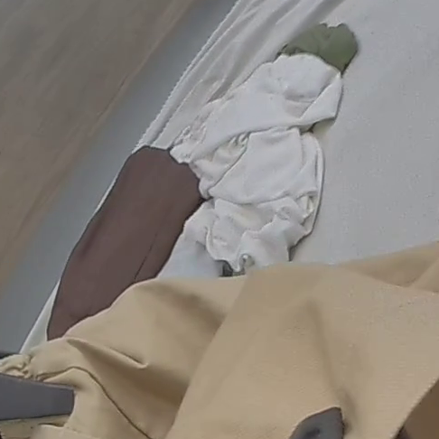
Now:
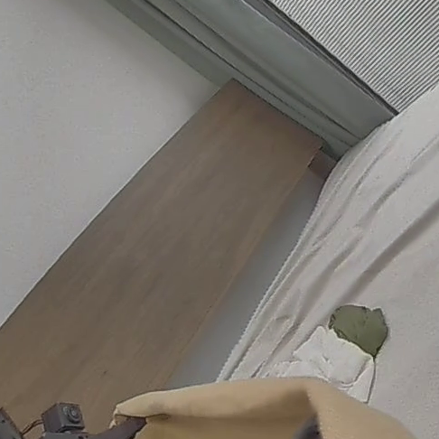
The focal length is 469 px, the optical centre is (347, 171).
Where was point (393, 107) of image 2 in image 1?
out of view
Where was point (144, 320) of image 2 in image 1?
[46, 92]
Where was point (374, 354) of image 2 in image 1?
[342, 68]
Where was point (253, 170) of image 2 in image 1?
out of view
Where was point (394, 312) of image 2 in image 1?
[366, 28]
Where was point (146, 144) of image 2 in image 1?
out of view
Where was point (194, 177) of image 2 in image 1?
out of view
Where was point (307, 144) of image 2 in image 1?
out of view
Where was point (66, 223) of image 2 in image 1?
out of view
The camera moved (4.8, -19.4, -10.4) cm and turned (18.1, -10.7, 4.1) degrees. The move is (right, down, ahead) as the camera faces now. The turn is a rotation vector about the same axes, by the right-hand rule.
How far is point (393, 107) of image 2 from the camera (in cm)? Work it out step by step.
Match in image 1: out of view, so can't triangulate
Depth ≈ 153.4 cm
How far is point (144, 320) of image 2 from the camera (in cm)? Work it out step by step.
Match in image 1: (46, 92)
Lens distortion: too large to triangulate
Depth ≈ 106.1 cm
